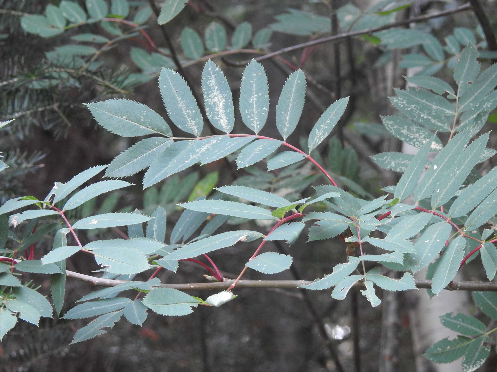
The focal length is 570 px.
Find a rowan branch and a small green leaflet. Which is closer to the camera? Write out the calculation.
Rowan branch: at (360, 33), depth ≈ 49.0 cm
Small green leaflet: at (212, 243), depth ≈ 30.0 cm
Comparison: 30.0 < 49.0
Closer to the camera: small green leaflet
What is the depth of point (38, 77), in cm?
47.7
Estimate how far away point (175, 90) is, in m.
0.34
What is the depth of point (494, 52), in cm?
45.8
